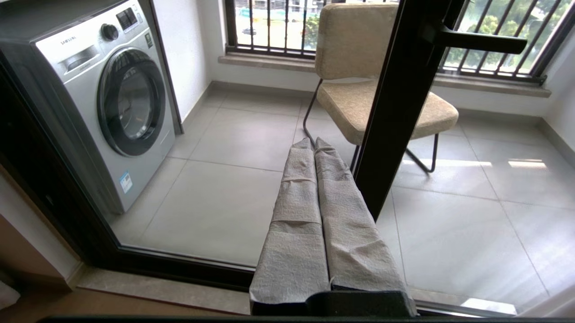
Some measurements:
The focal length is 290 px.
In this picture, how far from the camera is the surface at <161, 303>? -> 3.6 ft.
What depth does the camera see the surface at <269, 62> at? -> 6.9 ft.
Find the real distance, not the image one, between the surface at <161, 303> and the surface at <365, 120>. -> 3.8 ft.
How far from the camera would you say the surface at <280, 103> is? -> 7.1 ft.
